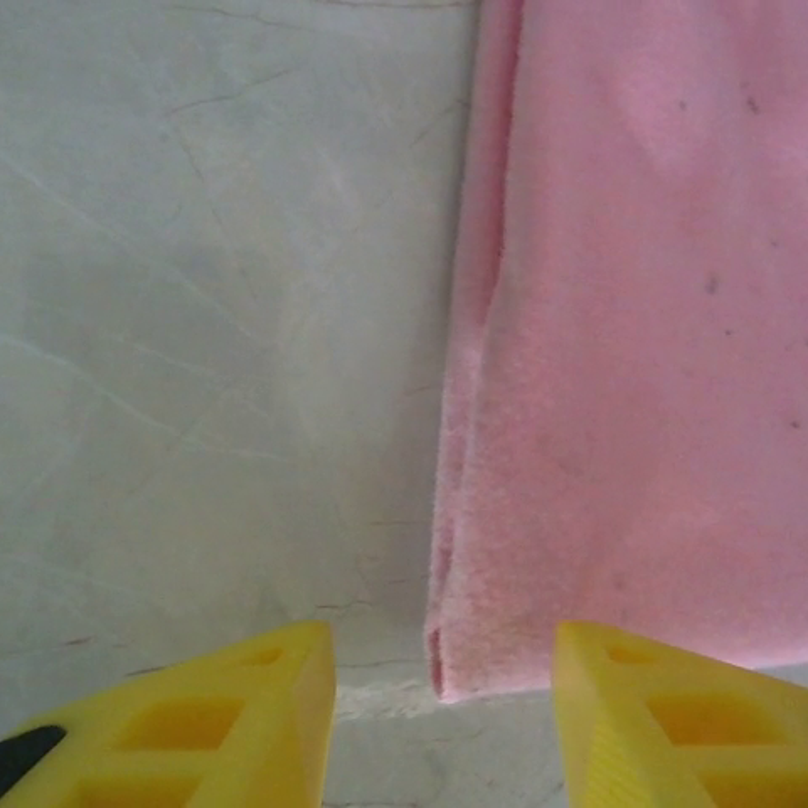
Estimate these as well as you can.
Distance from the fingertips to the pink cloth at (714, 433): 6.9 centimetres.
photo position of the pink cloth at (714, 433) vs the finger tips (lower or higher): Higher.
